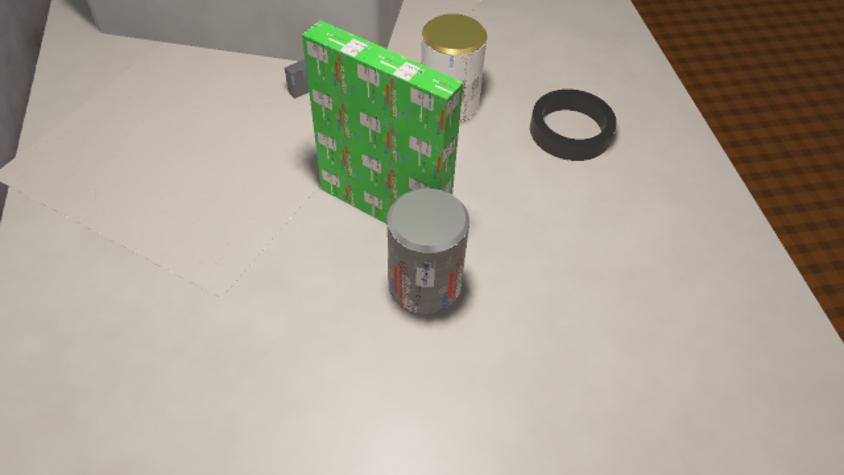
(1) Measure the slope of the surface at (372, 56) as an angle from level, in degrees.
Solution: 1
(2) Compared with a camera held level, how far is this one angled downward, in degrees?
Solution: 52
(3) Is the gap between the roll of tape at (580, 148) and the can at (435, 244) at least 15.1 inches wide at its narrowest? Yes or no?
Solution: No
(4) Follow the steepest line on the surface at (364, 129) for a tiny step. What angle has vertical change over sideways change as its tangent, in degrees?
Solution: 90
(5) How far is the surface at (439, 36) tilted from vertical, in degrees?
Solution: 90
